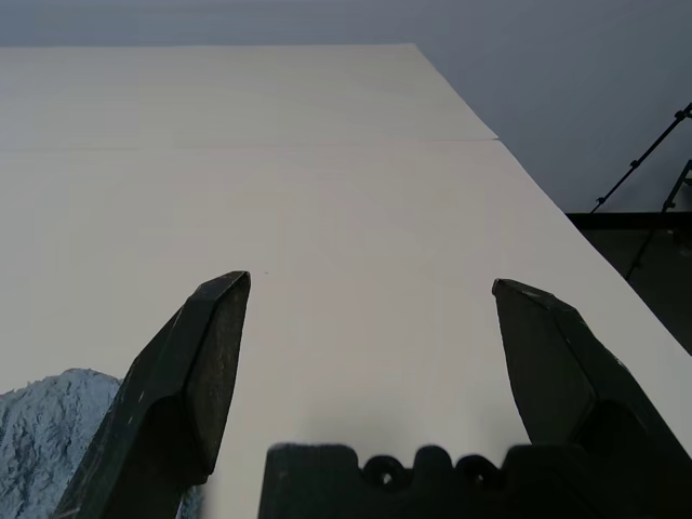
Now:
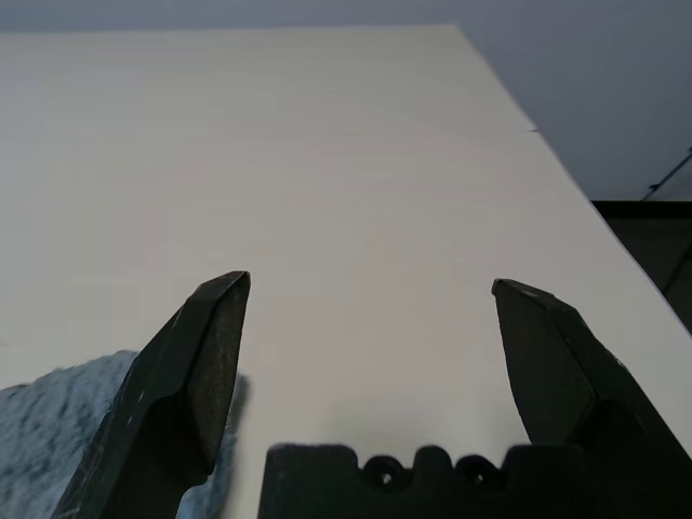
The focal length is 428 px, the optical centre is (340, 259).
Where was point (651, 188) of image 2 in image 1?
[599, 201]
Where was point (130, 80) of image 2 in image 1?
[83, 94]
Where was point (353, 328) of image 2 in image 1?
[331, 334]
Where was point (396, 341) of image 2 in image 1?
[378, 345]
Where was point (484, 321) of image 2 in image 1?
[466, 321]
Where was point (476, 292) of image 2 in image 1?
[455, 293]
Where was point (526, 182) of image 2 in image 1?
[493, 186]
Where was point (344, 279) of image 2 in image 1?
[319, 286]
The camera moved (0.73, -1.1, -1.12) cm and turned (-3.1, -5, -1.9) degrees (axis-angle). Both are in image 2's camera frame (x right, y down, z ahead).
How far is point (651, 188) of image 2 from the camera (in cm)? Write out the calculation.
Match in image 1: (599, 201)
Lens distortion: small
With the camera's turn undone = (599, 201) rotated by (3.1, 5, 1.9) degrees = (658, 183)
Disparity in x = 658 - 651 = 7 px, too small to triangulate
Estimated depth: about 107.6 cm
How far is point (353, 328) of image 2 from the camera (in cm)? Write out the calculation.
Match in image 1: (331, 334)
Lens distortion: small
With the camera's turn undone = (331, 334) rotated by (3.1, 5, 1.9) degrees = (366, 311)
Disparity in y = 311 - 328 = -17 px
Pixels from centre = 311 - 259 = 52 px
Depth = (focal length * move down - pixels from centre * move ahead) / disparity = (428 * (-1.1) - 52 * (-1.12)) / (-17) = (-470.8 - (-58.24)) / (-17) = -412.56 / (-17) = 24.3 cm
